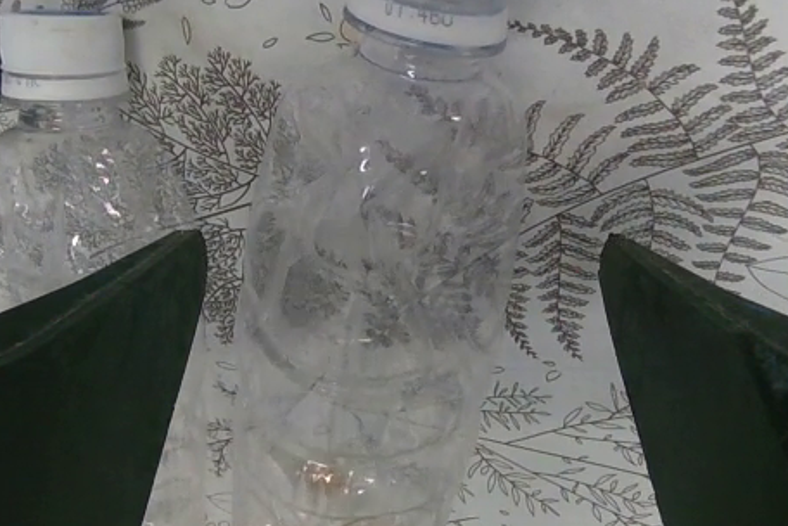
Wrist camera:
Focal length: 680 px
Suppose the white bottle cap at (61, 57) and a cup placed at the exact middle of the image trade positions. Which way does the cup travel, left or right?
left
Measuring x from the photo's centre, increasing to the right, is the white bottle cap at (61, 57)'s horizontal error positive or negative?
negative
